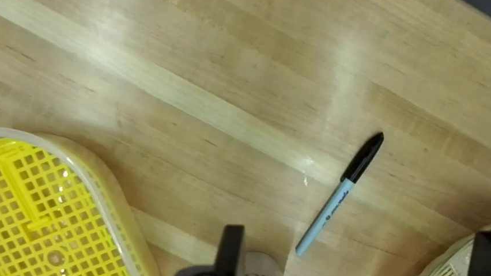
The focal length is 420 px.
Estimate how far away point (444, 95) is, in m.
0.39
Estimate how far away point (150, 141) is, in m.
0.40
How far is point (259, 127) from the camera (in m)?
0.39
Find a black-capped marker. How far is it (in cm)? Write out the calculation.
Position in the image: (337, 197)
Opposite edges: (296, 253), (381, 132)
Size in pixels = √((381 − 296)² + (253 − 132)²) = 148 px
Real size ≈ 14.1 cm
Distance = focal length × real size ÷ size in pixels = 420 × 14.1 ÷ 148 = 40.0 cm
